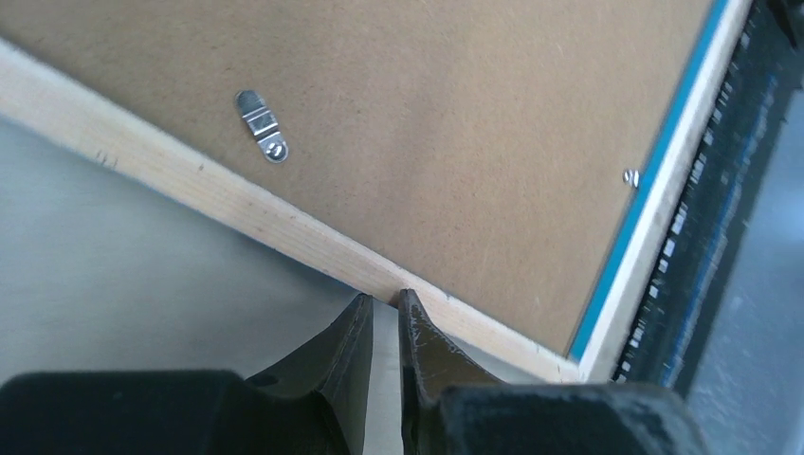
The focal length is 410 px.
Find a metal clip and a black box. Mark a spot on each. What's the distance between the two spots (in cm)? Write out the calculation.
Metal clip: at (263, 126), depth ≈ 13.0 cm
Black box: at (703, 257), depth ≈ 32.3 cm
Difference across the image ≈ 28.8 cm
Depth difference = 32.3 − 13.0 = 19.3 cm
Total distance = √(difference across the image² + depth difference²) = √(28.8² + 19.3²) = 34.7 cm
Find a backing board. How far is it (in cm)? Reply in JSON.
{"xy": [456, 142], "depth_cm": 17.1}
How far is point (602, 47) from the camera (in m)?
0.215
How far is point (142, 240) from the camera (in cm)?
12.0
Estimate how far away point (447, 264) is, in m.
0.181
